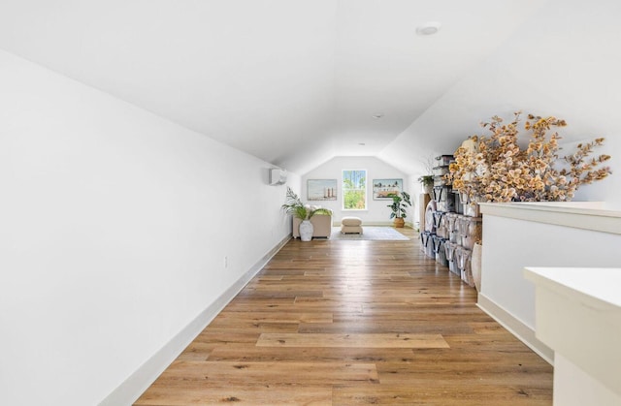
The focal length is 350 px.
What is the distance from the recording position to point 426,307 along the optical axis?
10.7 ft

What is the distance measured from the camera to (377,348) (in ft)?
7.95

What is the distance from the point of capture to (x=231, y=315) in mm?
3062

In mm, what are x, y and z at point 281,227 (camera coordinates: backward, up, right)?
(-6988, -488, -575)

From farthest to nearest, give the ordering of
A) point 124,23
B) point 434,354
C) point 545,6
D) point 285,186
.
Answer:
1. point 285,186
2. point 434,354
3. point 545,6
4. point 124,23

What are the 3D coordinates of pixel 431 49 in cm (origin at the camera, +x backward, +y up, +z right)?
(-261, 115, 91)

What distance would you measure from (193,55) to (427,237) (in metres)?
4.96

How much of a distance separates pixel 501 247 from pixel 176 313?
259 centimetres

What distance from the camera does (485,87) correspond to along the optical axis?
3.19 meters

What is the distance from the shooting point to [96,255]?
5.23ft

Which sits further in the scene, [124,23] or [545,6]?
[545,6]

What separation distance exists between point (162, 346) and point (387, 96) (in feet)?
10.6

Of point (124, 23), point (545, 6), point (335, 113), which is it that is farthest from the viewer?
point (335, 113)

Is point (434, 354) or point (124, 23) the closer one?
point (124, 23)

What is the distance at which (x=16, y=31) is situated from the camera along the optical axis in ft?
3.56

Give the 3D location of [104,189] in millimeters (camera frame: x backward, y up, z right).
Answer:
(-1645, 64, -976)

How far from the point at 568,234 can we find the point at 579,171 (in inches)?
50.1

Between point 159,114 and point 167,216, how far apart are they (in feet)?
2.13

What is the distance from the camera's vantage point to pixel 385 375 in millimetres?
2068

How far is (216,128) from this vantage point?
2.89 m

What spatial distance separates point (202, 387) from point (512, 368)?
1859 millimetres

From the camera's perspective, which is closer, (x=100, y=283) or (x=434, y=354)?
(x=100, y=283)

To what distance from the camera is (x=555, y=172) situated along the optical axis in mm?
3160
